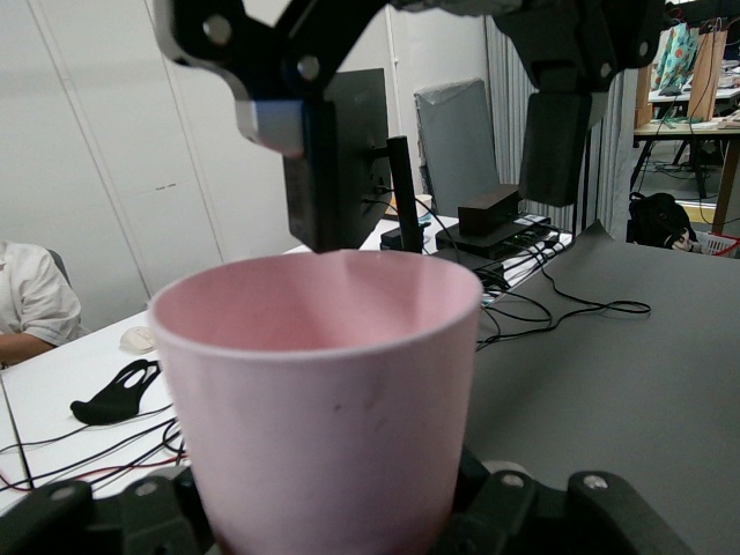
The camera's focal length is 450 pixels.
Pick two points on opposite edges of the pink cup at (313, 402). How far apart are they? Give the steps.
Actual span: about 6.8 cm
Edges: (175, 402), (467, 402)
Apparent span = 467 - 175 = 292 px
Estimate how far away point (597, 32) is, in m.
0.190
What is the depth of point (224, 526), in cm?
11.0
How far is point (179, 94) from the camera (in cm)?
207.2
